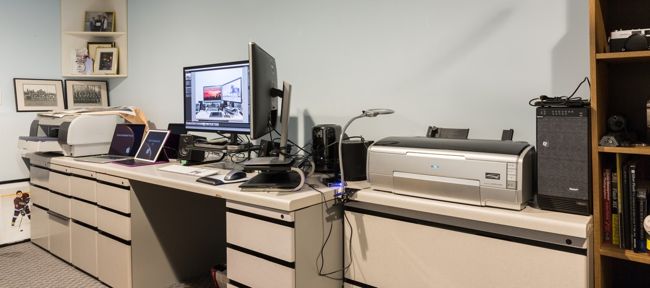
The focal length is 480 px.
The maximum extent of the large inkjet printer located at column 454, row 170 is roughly 0.55 m.
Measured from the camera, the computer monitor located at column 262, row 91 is 1.93 m away.
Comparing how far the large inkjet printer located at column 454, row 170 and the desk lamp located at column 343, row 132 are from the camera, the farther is the desk lamp.
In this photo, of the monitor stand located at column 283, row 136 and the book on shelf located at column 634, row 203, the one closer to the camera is the book on shelf.
